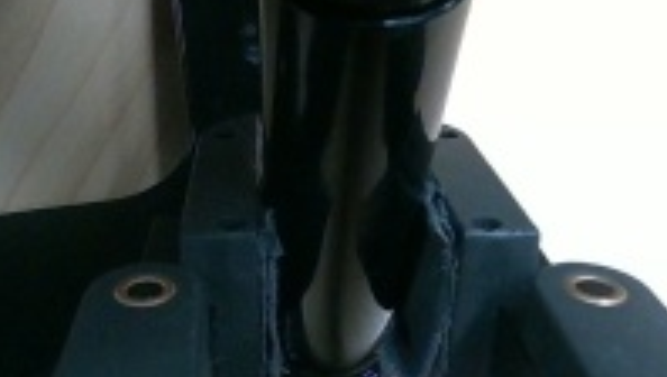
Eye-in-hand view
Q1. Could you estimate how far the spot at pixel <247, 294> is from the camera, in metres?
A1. 0.080 m.

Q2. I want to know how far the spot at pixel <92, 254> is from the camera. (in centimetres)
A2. 10.9 cm.

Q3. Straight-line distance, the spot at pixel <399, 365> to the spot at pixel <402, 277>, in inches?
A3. 0.5 in.

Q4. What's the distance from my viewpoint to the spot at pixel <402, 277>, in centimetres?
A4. 9.2 cm.

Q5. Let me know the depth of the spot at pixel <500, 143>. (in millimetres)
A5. 142 mm.

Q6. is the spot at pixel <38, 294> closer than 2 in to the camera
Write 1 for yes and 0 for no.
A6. 0

